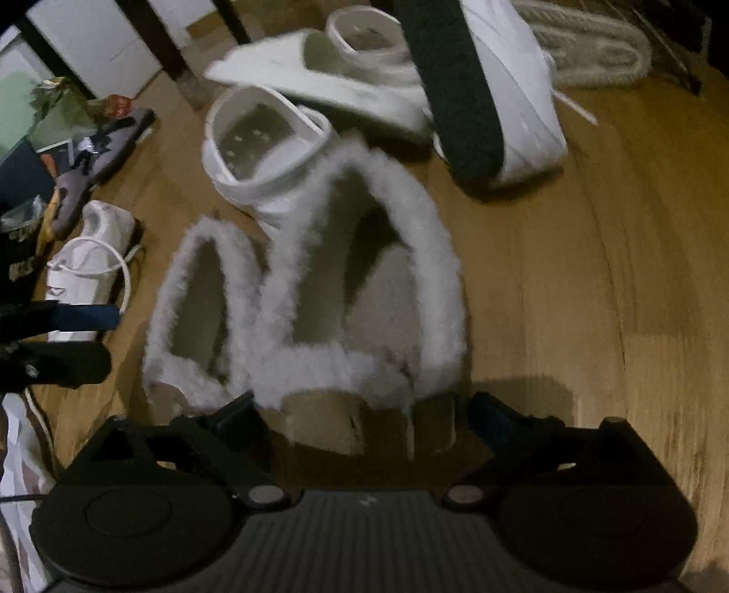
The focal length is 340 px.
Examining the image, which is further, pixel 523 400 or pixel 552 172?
pixel 552 172

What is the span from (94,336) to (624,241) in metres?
0.523

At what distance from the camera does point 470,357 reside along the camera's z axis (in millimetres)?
193

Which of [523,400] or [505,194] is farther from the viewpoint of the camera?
[505,194]

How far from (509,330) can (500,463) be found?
0.139 m

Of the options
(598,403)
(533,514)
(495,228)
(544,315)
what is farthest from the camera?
(495,228)

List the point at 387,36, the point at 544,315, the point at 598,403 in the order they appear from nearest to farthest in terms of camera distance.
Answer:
the point at 598,403
the point at 544,315
the point at 387,36

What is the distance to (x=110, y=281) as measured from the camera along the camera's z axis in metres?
0.324

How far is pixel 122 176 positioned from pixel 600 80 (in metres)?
0.844

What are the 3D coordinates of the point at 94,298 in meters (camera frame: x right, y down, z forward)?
(-0.318, -0.022, 0.304)

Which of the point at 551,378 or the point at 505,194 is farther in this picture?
the point at 505,194

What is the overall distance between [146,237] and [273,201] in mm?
274

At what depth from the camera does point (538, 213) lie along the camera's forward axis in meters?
0.220

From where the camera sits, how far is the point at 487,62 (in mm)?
165

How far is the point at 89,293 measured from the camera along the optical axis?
0.301m

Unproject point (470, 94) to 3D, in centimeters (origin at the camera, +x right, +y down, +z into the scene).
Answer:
(6.9, -14.7, 18.3)

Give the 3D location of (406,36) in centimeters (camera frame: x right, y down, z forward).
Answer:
(3.5, -24.3, 22.0)

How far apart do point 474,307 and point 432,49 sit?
19.8cm

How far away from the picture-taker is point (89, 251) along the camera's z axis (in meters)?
0.307

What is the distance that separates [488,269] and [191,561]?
220 mm

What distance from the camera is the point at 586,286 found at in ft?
0.612

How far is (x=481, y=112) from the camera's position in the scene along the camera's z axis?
183 mm

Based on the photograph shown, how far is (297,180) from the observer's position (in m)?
0.204
